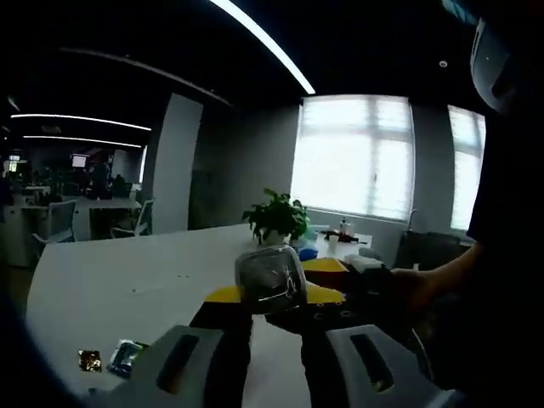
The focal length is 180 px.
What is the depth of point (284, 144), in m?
2.726
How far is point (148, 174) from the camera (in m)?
2.446
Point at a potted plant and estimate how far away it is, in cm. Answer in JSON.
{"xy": [278, 218], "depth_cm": 104.7}
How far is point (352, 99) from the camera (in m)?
2.180
